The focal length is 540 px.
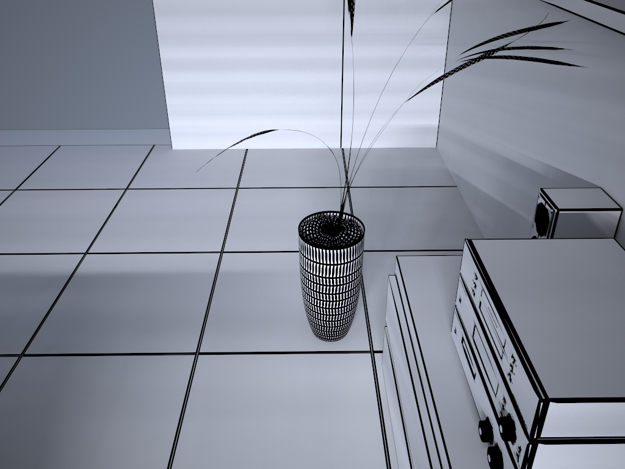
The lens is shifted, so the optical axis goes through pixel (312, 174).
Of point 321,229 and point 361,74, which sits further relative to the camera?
point 361,74

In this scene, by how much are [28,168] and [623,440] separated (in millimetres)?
3193

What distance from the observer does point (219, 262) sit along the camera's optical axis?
7.65 feet

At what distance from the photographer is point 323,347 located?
1876 millimetres

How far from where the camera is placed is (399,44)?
10.2ft

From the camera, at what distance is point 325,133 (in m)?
3.36

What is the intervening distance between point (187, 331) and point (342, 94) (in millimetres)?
1784

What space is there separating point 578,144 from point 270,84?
1.97m

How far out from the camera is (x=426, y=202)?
9.13 feet

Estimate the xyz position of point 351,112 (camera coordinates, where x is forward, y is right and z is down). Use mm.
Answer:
(3295, 237, -383)

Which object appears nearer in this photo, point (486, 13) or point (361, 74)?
point (486, 13)

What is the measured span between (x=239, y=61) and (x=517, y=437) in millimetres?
2628

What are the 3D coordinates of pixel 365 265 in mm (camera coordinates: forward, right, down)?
(2298, 228, 390)

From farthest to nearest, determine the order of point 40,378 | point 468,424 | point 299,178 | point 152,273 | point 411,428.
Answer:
point 299,178, point 152,273, point 40,378, point 411,428, point 468,424

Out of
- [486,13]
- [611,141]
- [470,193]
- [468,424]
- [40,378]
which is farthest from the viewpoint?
[470,193]

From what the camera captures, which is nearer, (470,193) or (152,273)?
(152,273)

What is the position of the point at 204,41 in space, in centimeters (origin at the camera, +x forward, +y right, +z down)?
(309, -62, -77)

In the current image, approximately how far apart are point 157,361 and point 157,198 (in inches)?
46.1

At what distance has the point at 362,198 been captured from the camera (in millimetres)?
2821

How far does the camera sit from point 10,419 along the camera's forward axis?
5.31 ft

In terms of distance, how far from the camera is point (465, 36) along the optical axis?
9.07 feet

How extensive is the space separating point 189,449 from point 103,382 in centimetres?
41

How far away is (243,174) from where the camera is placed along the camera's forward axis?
10.1 ft
